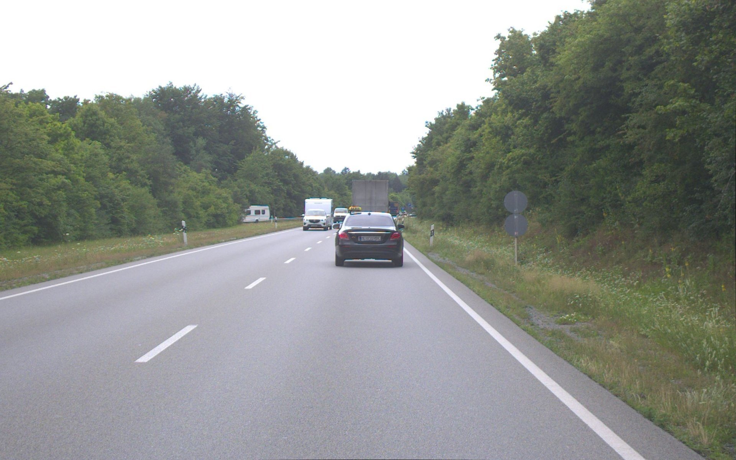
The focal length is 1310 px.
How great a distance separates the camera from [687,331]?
13469 mm

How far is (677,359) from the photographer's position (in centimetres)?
1376

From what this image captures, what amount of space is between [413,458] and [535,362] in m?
5.18

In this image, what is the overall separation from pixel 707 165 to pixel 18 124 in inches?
2019

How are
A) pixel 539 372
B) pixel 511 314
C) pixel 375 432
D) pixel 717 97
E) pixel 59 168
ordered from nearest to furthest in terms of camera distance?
pixel 375 432
pixel 539 372
pixel 511 314
pixel 717 97
pixel 59 168

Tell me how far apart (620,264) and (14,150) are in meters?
44.1

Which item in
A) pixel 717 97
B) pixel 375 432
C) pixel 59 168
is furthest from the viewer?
pixel 59 168

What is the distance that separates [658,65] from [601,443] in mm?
23997

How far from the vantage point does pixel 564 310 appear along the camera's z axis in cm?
2011

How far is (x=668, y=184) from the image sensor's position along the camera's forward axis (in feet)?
98.0

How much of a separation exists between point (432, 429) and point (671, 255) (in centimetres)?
2181

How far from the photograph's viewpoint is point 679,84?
26.3 meters

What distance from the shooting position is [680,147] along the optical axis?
2738 centimetres

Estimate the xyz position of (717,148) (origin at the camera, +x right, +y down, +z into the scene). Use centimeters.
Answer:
(755, -165, 2817)

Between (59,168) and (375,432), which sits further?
(59,168)

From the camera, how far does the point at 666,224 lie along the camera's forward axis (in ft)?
108

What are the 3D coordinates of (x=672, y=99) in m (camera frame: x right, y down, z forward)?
(6.55, -2.67, 27.99)

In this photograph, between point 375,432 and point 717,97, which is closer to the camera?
point 375,432

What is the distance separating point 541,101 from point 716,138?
19125 mm

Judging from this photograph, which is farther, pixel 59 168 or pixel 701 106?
pixel 59 168

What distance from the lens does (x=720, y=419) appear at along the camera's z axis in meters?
9.10

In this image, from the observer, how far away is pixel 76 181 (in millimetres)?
73489

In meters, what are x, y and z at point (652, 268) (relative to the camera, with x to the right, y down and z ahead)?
(6.64, 0.99, 30.37)
